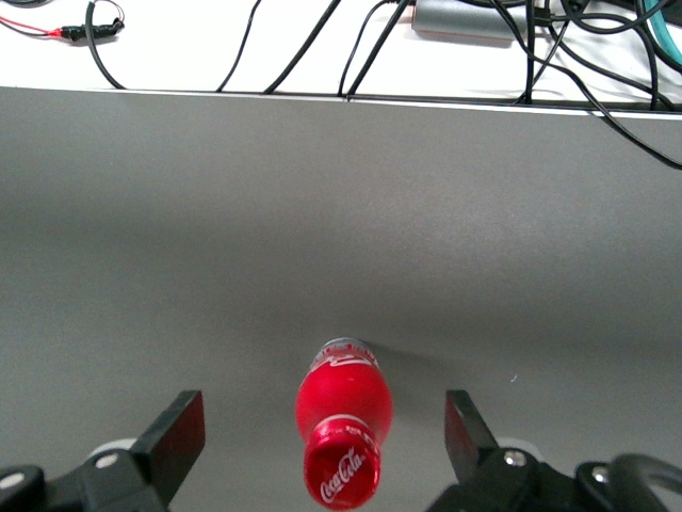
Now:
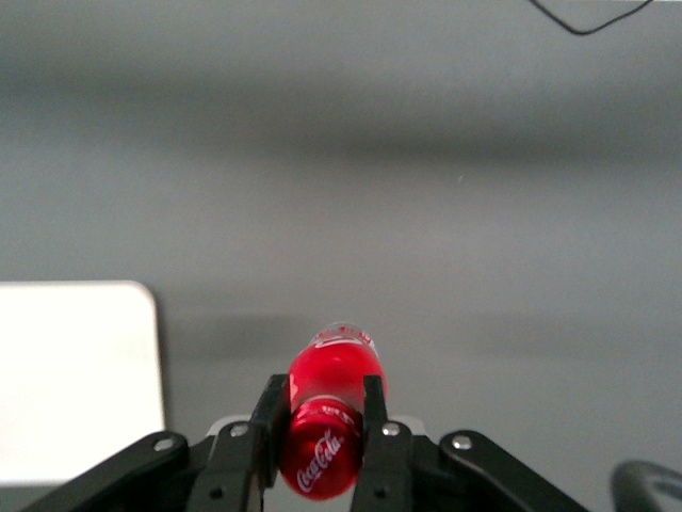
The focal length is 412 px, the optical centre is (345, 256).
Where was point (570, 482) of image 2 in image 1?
out of view
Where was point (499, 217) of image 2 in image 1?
[581, 441]
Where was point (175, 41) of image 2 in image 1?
[91, 165]
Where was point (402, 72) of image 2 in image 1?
[422, 214]
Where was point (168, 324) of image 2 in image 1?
out of view
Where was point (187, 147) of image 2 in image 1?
[89, 318]
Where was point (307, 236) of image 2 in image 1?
[267, 467]
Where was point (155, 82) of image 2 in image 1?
[54, 222]
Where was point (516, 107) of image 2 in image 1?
[596, 268]
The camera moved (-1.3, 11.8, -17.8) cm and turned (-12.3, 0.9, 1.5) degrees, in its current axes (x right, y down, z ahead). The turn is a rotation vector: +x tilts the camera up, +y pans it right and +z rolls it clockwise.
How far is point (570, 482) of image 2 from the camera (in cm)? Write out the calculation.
Same point in image 1: out of view, so can't triangulate
Depth ≈ 56.6 cm
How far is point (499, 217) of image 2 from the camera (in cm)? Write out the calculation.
Same point in image 1: (581, 441)
Lens distortion: small
With the camera's turn undone = (581, 441) rotated by (12.3, -0.9, -1.5) degrees = (561, 336)
Disparity in y = 336 - 217 = 119 px
Pixels from centre = 336 - 256 = 80 px
Depth = (focal length × move down - pixels from centre × move ahead) / disparity = (412 × 11.8 - 80 × (-17.8)) / 119 = (4861.6 - (-1424)) / 119 = 6285.6 / 119 = 52.8 cm
